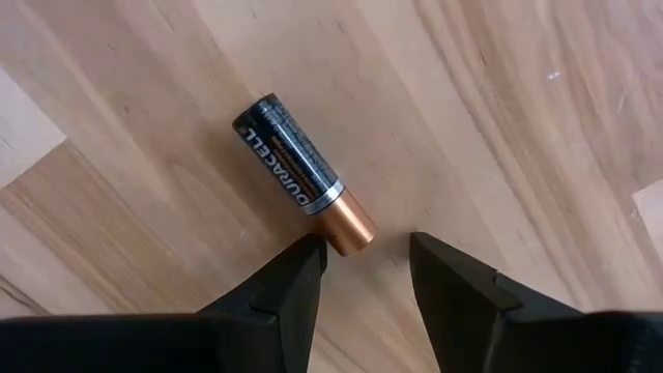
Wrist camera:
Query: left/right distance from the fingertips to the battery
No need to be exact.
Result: 2 cm to the left or so.
